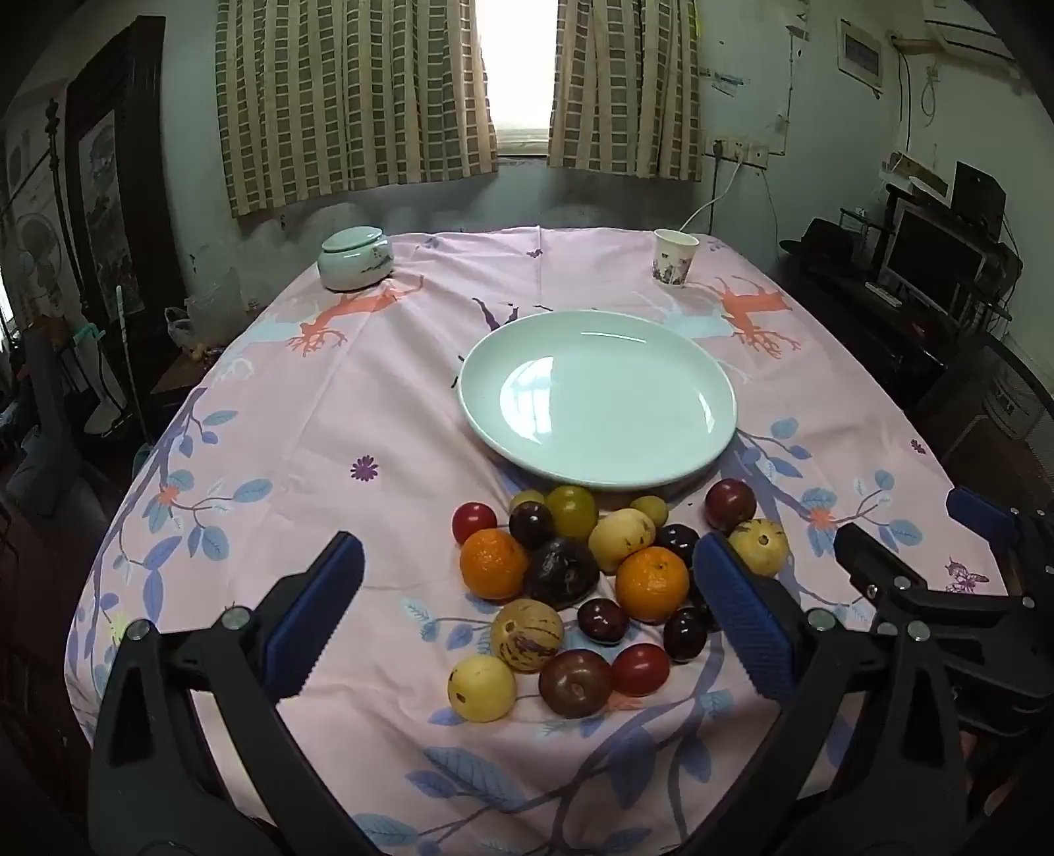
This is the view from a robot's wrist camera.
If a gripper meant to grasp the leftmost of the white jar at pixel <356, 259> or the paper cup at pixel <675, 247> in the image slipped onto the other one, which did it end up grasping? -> the paper cup
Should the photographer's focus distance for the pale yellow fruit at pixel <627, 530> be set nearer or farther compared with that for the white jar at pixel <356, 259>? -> nearer
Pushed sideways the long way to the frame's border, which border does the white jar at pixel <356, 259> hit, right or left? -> right
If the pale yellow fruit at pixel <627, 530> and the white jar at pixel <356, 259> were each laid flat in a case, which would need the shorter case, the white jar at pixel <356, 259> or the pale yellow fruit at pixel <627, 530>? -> the pale yellow fruit
